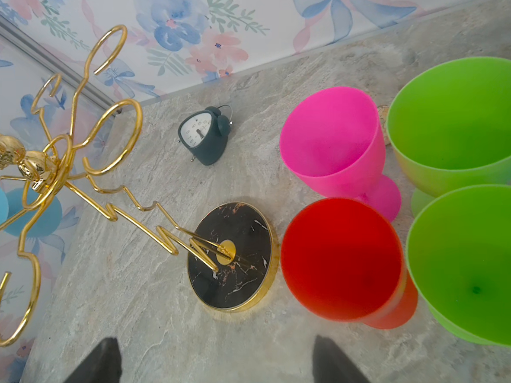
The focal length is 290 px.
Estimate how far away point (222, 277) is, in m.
0.428
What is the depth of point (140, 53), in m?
0.672
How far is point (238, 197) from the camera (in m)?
0.491
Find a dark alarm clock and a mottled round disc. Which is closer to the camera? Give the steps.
Dark alarm clock: pixel (204, 131), depth ~ 53.4 cm
Mottled round disc: pixel (230, 289), depth ~ 41.1 cm
Comparison: 41.1 < 53.4
Answer: mottled round disc
